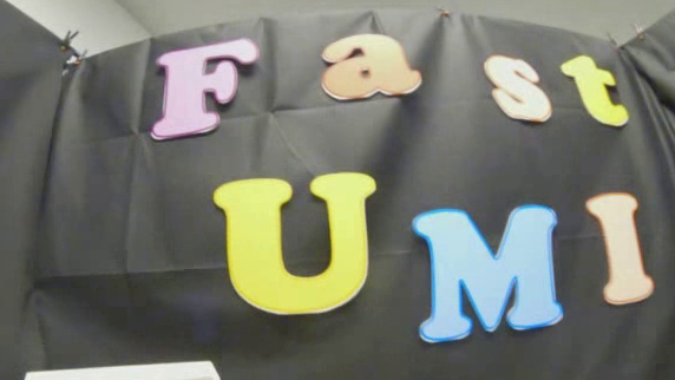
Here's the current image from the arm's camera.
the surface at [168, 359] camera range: 71.9 cm.
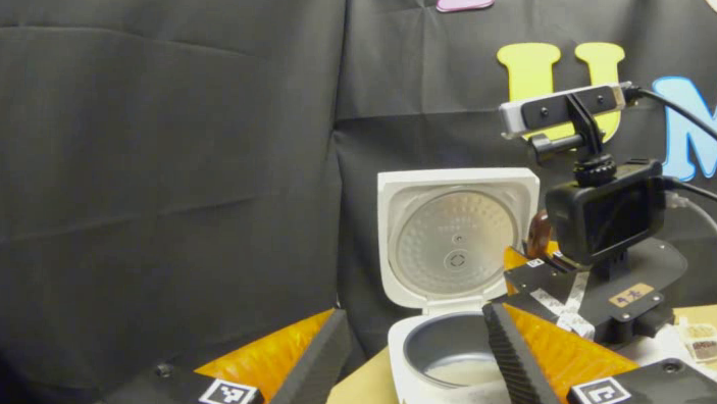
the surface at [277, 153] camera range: 89.6 cm.
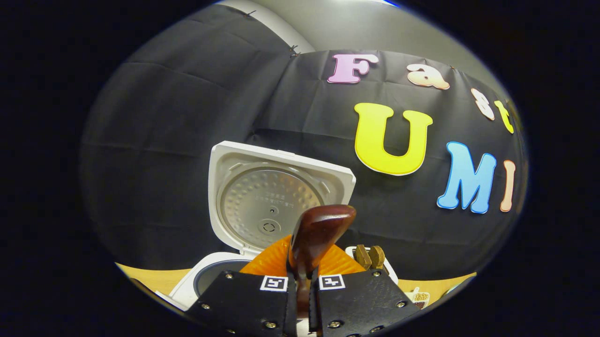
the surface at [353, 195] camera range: 52.5 cm.
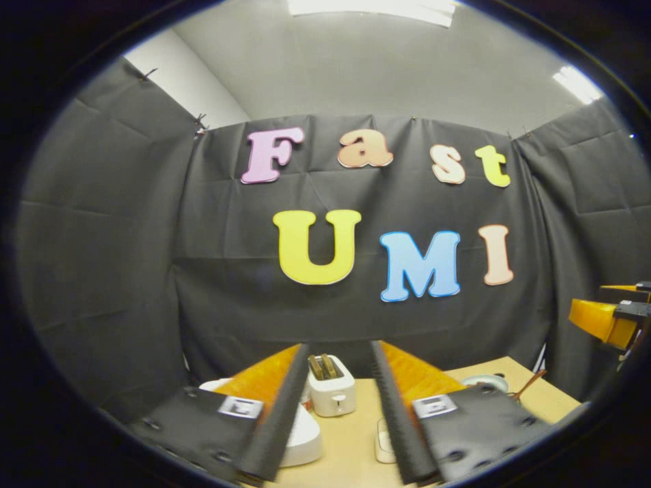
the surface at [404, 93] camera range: 180.4 cm.
